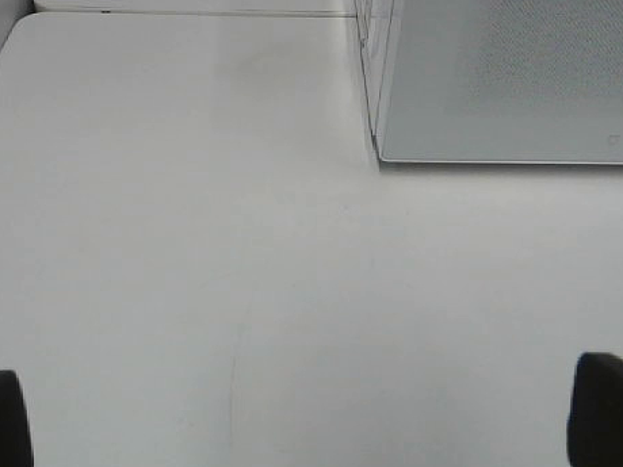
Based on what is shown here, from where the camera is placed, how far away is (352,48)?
67.0 cm

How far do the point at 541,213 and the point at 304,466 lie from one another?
273 millimetres

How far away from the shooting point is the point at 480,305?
459mm

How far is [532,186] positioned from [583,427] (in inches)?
17.63

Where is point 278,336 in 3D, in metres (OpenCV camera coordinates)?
(-0.022, 0.067, 0.436)

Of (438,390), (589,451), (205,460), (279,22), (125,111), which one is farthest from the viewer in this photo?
(279,22)

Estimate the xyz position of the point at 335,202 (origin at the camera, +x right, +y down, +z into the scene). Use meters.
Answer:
(0.018, -0.024, 0.522)

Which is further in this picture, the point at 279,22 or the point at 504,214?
the point at 279,22

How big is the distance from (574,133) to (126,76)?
39.6cm

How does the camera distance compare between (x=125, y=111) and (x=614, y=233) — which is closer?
(x=614, y=233)

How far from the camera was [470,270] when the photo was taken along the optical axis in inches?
18.90

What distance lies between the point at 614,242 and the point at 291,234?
0.237 m

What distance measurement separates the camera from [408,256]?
0.487 meters

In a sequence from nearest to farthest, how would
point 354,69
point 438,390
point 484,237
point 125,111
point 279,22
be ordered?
1. point 438,390
2. point 484,237
3. point 125,111
4. point 354,69
5. point 279,22

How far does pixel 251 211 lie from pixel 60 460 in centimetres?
22.1

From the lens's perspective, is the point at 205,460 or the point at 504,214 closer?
the point at 205,460

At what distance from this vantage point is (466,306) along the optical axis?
1.503ft

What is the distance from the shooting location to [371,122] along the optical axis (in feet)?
1.828

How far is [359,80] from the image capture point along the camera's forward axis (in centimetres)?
63.3

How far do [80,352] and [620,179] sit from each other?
1.418 ft

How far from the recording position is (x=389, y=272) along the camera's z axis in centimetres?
47.6

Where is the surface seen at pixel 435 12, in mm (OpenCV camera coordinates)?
(80, -142, 434)

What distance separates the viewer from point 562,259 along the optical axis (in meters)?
0.489
